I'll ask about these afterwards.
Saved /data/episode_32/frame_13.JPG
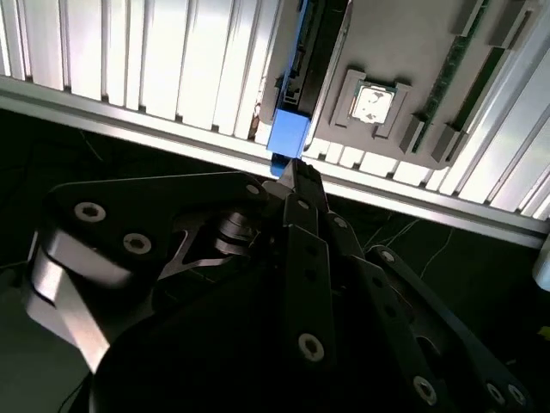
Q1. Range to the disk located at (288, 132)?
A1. 19.9 cm

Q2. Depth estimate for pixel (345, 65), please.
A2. 31.7 cm

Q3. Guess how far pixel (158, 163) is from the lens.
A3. 130.2 cm

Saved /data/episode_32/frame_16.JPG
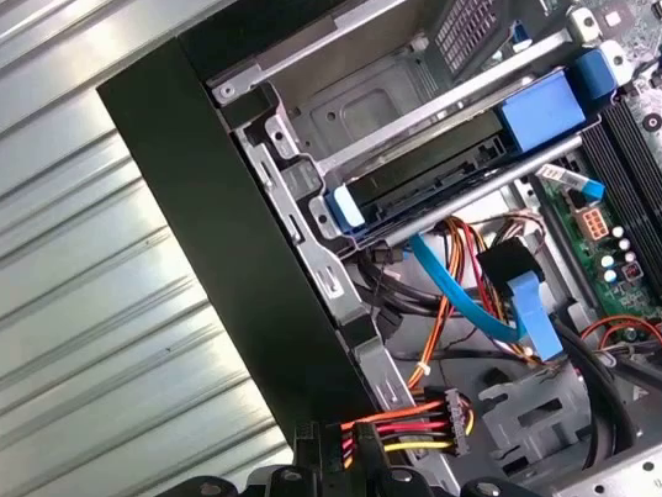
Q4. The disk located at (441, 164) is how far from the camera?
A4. 19.7 cm

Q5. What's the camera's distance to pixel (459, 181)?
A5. 19.8 cm

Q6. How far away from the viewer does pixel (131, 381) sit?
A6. 36.5 cm

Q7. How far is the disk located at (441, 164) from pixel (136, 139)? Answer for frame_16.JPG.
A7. 11.8 cm

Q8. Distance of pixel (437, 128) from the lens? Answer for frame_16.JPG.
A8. 20.1 cm

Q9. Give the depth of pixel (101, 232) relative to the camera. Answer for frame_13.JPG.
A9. 7.1 cm

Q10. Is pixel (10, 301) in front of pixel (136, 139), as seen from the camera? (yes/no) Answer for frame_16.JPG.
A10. no

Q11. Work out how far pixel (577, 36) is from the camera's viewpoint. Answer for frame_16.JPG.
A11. 19.1 cm

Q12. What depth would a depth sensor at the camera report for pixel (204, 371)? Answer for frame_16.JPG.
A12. 36.4 cm

